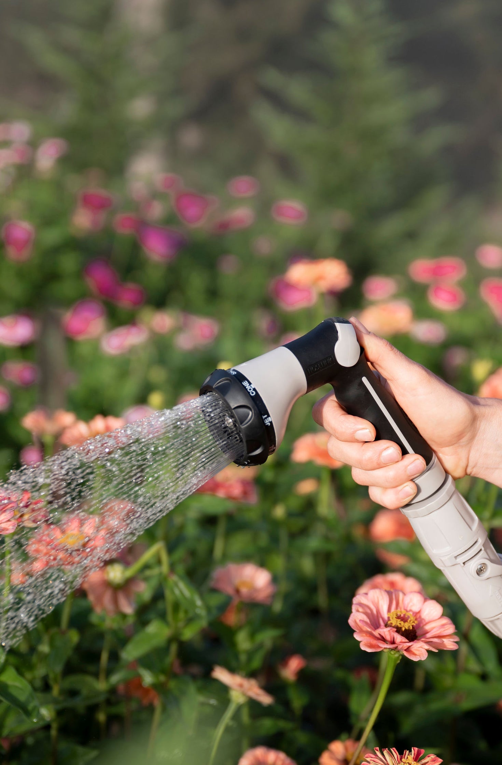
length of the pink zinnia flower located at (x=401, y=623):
3.0 inches
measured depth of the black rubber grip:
29.0 inches
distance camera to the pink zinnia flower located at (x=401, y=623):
26.6 inches
